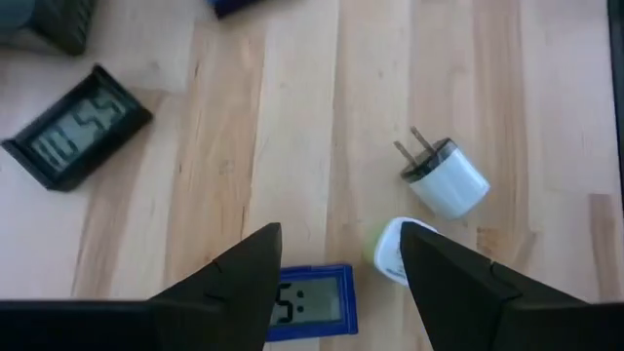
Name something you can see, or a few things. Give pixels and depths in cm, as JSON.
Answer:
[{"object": "white plug", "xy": [444, 179], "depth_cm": 15.7}, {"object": "blue clock", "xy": [311, 304], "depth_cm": 15.7}]

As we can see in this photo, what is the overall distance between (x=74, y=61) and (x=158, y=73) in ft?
0.15

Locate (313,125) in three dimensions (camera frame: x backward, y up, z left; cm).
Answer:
(-18.3, 3.1, 0.1)

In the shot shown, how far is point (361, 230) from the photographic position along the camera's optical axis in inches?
6.95

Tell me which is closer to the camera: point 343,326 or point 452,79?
point 343,326

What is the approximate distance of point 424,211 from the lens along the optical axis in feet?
0.59

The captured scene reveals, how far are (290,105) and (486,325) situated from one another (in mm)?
149

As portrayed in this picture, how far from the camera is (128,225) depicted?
6.54 inches

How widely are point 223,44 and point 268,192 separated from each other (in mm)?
92

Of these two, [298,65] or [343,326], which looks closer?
[343,326]

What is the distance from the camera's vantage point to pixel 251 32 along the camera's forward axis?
0.619 ft

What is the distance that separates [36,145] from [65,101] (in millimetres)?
26

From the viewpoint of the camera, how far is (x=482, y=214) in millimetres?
184

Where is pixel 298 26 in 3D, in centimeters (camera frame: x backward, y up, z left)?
(-19.1, 9.2, 1.0)

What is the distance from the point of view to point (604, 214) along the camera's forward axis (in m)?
0.19

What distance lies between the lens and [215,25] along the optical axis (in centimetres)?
18.7

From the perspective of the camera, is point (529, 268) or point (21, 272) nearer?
point (21, 272)

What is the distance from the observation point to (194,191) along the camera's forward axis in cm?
17.2
